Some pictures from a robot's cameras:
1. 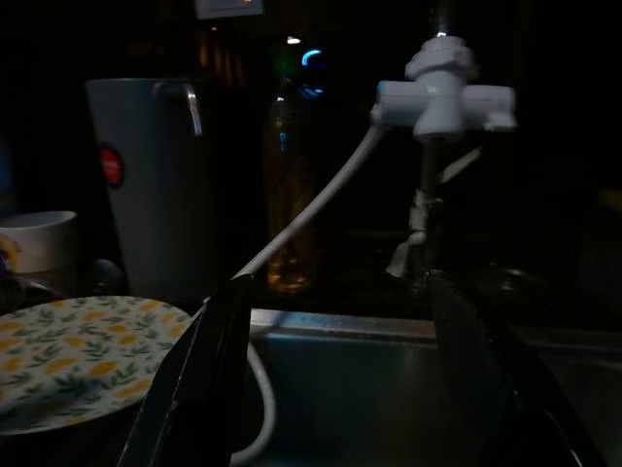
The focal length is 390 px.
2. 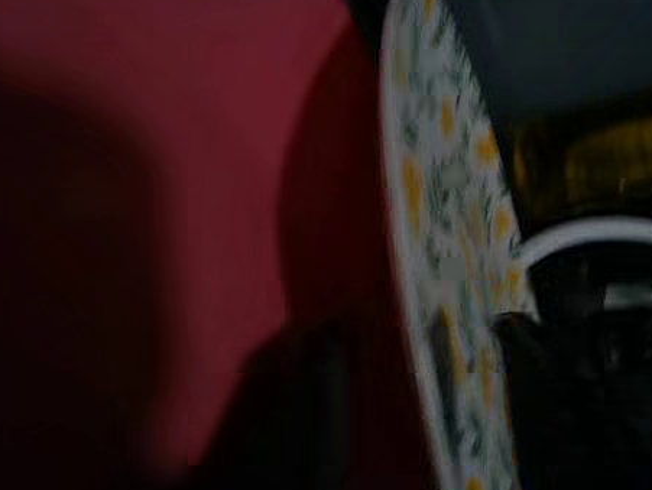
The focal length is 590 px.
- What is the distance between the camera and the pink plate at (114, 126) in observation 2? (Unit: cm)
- ~9.4 centimetres
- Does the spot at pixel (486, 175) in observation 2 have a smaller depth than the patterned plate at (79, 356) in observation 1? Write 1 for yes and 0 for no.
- 1
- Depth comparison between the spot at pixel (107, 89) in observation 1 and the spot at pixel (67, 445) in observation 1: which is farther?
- the spot at pixel (107, 89) in observation 1
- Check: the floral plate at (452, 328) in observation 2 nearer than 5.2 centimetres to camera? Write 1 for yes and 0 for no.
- 0
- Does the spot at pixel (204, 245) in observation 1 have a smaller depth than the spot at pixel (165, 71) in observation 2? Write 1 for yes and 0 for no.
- 0
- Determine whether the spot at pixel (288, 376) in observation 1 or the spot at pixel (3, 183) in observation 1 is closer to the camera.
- the spot at pixel (288, 376) in observation 1
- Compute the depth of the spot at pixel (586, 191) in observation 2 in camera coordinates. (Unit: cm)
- ~36.3 centimetres
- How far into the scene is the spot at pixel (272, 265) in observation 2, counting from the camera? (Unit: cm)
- ~11.7 centimetres
